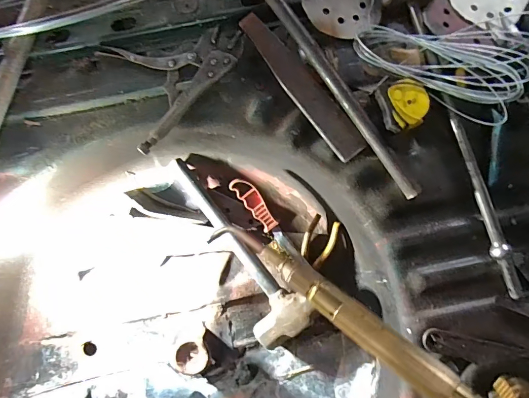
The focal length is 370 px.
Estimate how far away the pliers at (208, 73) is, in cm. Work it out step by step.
Opposite edges: (241, 31), (141, 153)
Real span across the view: about 22.4 cm
Span in pixels = sqrt((241 - 141)^2 + (153 - 31)^2) = 158 px
Depth = focal length * real span / span in pixels = 370 * 22.4 / 158 = 52.5 cm
